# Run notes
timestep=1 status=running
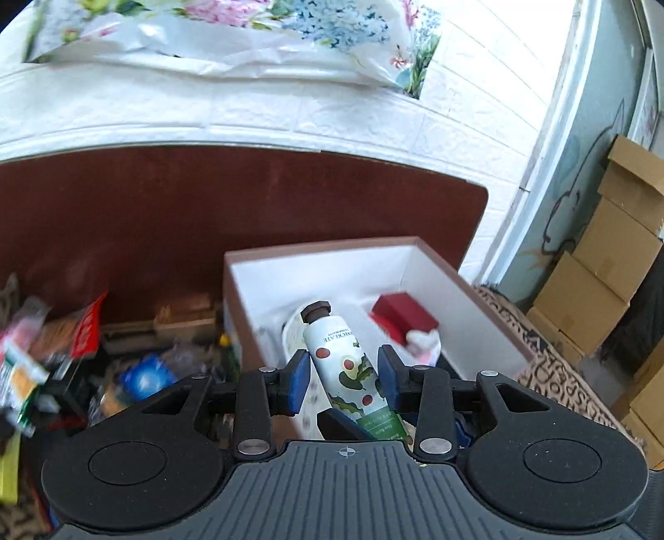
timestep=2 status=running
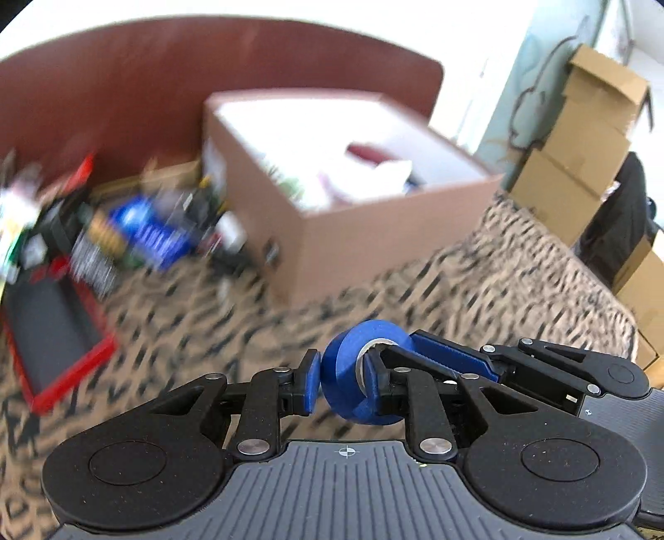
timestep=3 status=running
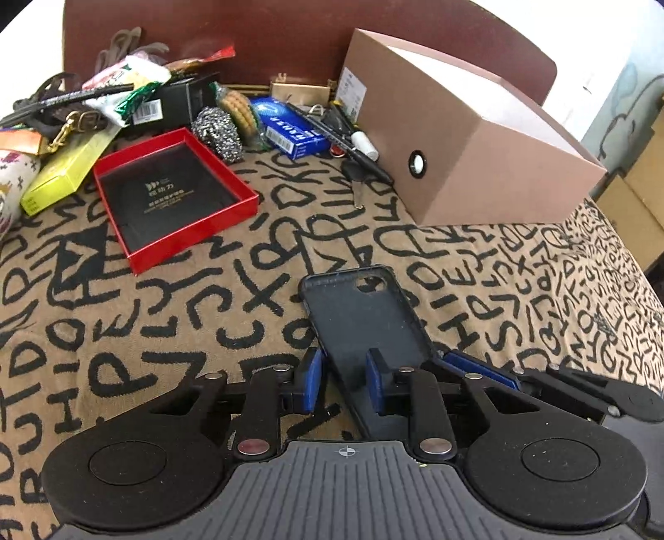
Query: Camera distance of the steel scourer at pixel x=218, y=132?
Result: 22.8 cm
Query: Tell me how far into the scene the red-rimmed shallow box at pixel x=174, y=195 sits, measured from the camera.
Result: 20.8 cm
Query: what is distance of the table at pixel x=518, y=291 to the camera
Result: 25.7 cm
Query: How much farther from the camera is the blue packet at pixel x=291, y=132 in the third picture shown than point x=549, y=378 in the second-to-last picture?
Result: 15.7 cm
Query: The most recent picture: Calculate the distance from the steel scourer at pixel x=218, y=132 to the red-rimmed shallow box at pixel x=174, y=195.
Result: 6.9 cm
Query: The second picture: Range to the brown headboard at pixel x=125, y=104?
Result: 25.9 cm
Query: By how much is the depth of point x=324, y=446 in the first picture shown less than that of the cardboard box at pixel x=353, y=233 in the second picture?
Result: 18.1 cm
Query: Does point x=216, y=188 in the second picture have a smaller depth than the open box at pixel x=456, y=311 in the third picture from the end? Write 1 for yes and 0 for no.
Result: 1
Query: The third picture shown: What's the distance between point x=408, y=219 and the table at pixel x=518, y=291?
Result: 12.4 cm
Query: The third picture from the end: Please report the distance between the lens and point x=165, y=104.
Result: 23.5 cm
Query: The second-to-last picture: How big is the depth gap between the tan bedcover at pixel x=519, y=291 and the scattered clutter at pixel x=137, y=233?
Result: 12.2 cm
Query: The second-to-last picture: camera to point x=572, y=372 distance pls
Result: 12.5 cm
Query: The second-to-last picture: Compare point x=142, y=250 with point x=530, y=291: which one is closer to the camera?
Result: point x=142, y=250
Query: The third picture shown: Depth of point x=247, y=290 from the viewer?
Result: 18.0 cm
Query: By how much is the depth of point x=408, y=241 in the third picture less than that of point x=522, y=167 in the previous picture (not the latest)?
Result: 89.3 cm
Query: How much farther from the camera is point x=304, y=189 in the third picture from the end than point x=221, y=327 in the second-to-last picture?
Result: 10.2 cm
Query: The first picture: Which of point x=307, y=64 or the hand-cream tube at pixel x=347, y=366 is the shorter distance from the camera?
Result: the hand-cream tube at pixel x=347, y=366
